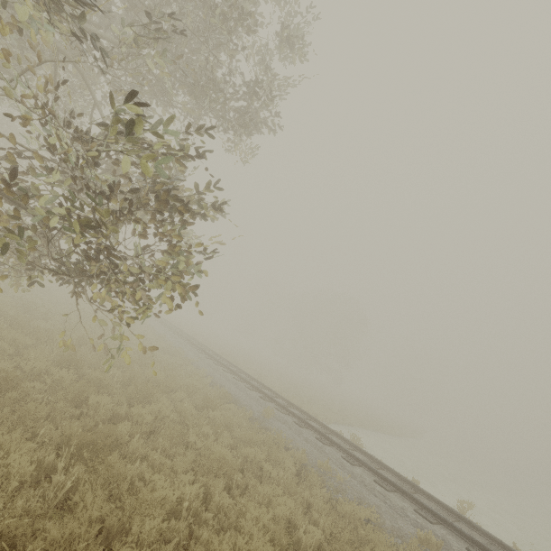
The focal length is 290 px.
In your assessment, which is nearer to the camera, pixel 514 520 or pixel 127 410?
pixel 127 410

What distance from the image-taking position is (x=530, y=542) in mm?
14177

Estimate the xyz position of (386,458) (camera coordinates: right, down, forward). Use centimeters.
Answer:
(668, 1106, 1748)

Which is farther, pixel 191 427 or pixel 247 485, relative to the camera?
pixel 191 427

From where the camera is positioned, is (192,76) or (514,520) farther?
(514,520)

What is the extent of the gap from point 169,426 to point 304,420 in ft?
20.6

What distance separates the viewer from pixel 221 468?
5.80m

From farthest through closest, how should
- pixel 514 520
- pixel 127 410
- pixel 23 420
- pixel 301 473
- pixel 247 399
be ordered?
pixel 514 520 → pixel 247 399 → pixel 301 473 → pixel 127 410 → pixel 23 420

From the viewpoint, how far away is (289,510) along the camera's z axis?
5485 mm

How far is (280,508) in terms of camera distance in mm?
5425

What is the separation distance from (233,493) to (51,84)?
23.7ft

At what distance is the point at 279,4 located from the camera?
868cm

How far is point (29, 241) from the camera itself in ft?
13.8

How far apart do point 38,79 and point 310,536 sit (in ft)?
26.2

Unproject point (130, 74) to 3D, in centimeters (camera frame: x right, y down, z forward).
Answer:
(-266, -368, 526)

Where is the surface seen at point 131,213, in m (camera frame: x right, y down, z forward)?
(-2.22, -0.95, 4.43)

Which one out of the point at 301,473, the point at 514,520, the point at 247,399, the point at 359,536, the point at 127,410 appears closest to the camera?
the point at 359,536

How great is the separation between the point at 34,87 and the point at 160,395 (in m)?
10.2
